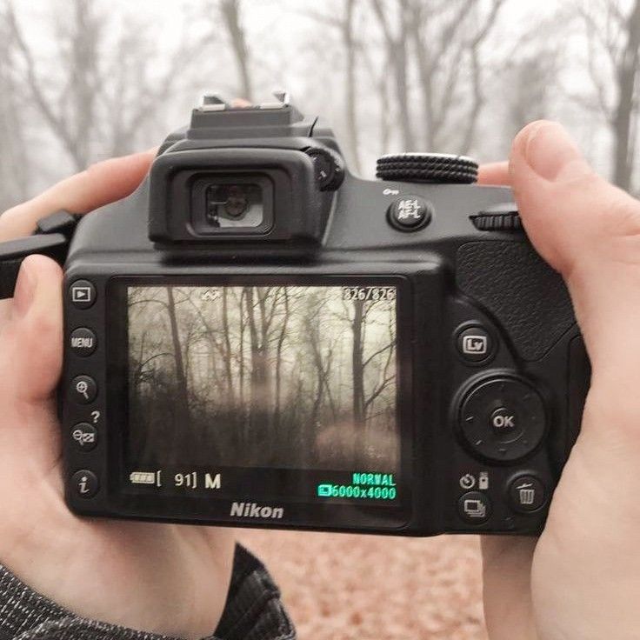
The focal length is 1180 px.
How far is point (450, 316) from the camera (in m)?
0.27
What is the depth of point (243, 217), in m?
0.28
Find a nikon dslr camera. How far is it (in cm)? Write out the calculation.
Position in the image: (315, 343)
Edges: (67, 303), (584, 382)
Span in pixels = sqrt((584 - 67)^2 + (382 - 303)^2) = 523 px
True span ≈ 11.9 cm
Depth = focal length * true span / span in pixels = 1180 * 11.9 / 523 = 26.8 cm
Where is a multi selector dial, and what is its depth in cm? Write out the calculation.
Position in the image: (502, 418)
Edges: (460, 407), (545, 430)
Span in pixels = sqrt((545 - 460)^2 + (430 - 407)^2) = 88 px
True span ≈ 2.0 cm
Depth = focal length * true span / span in pixels = 1180 * 2.0 / 88 = 26.8 cm
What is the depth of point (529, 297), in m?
0.27
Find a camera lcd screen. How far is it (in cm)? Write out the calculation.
Position in the image: (264, 390)
Edges: (129, 380), (395, 401)
Span in pixels = sqrt((395 - 129)^2 + (401 - 380)^2) = 267 px
True span ≈ 6.1 cm
Depth = focal length * true span / span in pixels = 1180 * 6.1 / 267 = 27.0 cm
